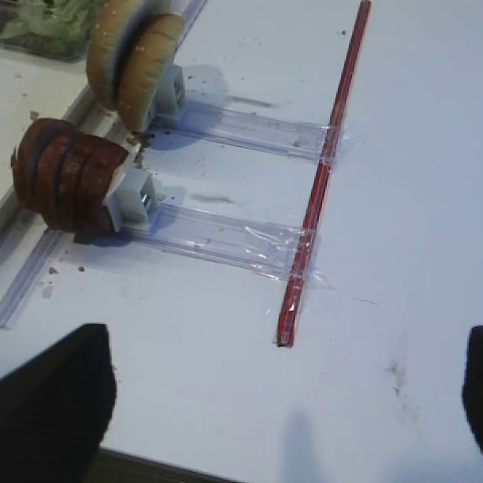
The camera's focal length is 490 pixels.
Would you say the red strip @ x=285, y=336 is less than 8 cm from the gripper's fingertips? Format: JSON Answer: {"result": false}
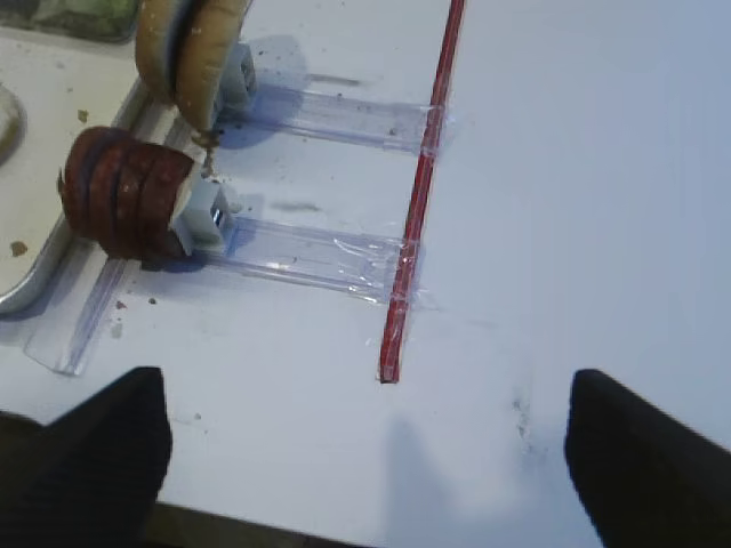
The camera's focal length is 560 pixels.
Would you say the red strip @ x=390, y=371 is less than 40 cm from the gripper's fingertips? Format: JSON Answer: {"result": true}
